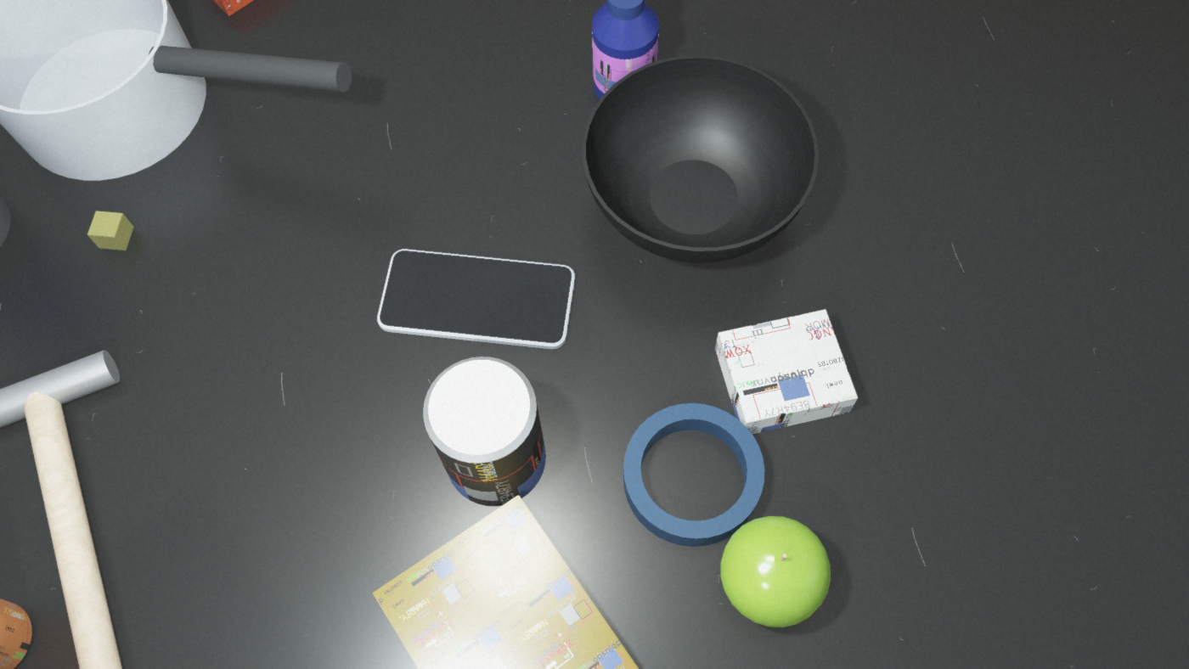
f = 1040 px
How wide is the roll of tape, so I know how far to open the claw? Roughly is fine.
100 millimeters
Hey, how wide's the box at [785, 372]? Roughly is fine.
89 millimeters
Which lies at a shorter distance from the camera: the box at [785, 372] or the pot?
the box
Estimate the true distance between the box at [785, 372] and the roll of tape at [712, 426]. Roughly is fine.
67 millimeters
